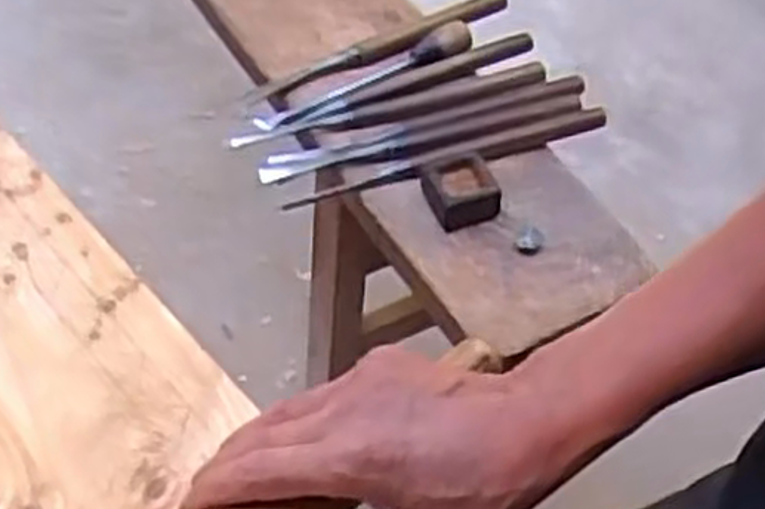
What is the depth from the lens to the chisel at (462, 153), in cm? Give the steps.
Edge pixels: (282, 207), (606, 114)
Physical size across the view ≈ 25.6 cm
Apparent size = √((606 - 282)² + (207 - 114)²) = 337 px
Focal length ≈ 1090 px
Distance = focal length × physical size / apparent size = 1090 × 25.6 / 337 = 82.8 cm
